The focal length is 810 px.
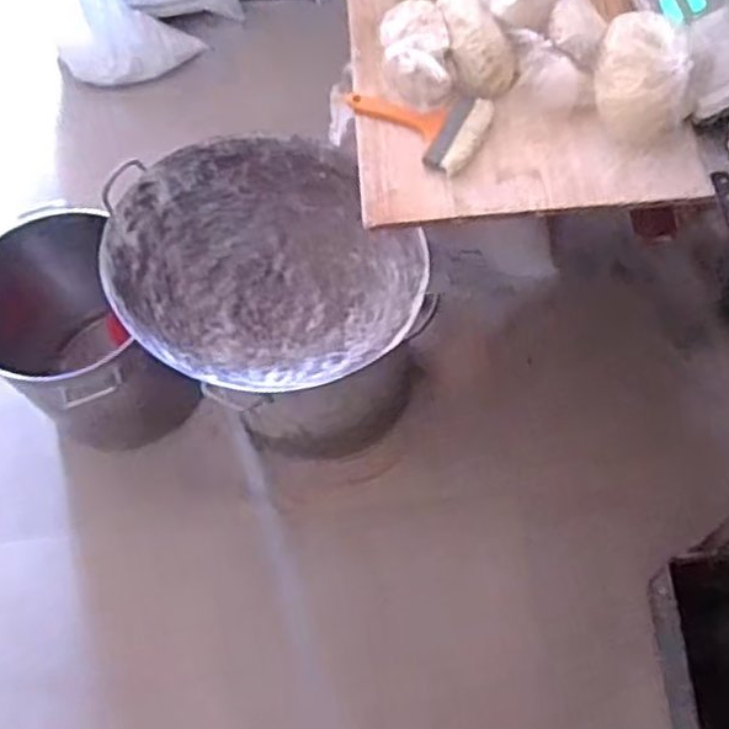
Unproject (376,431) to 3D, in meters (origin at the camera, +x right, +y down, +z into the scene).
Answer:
(0.029, 0.143, 1.714)

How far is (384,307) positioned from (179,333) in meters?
0.35

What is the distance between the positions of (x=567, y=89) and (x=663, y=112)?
0.14m

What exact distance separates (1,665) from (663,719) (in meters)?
1.38

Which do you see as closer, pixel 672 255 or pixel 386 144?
pixel 386 144

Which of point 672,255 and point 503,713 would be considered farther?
point 672,255

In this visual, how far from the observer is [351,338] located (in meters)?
1.43

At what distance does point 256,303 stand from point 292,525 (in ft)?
1.46

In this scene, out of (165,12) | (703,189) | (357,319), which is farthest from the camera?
(165,12)

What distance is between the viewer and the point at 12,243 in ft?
5.09

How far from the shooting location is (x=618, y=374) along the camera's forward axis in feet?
5.74

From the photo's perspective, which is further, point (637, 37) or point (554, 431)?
point (554, 431)

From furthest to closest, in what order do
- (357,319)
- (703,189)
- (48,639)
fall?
(48,639)
(357,319)
(703,189)

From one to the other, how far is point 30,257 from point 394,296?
672 mm

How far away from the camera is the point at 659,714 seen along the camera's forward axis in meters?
1.44

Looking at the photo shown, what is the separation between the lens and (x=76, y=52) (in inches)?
83.10

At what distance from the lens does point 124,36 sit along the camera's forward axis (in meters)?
2.06

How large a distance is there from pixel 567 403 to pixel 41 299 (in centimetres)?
107.0

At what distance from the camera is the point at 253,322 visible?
1473mm

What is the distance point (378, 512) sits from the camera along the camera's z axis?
168.4cm

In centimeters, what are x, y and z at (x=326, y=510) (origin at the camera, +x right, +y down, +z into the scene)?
(-7.1, 29.6, 164.7)

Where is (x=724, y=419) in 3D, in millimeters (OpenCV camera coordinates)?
(783, 119, 1674)

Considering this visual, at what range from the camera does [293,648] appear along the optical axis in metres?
1.53
